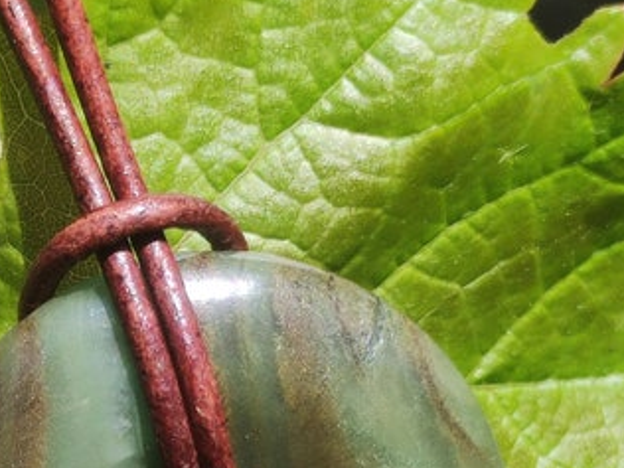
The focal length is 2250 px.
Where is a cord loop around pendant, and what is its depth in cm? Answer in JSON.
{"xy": [123, 232], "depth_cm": 14.1}
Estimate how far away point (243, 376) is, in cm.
14.2
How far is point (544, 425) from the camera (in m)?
0.164
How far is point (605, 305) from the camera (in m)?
0.164
